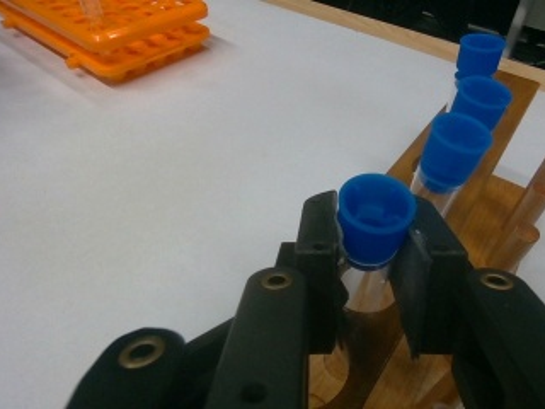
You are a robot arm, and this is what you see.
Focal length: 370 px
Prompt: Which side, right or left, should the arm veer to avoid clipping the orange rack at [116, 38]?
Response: right

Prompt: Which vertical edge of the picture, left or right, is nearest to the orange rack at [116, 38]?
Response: left

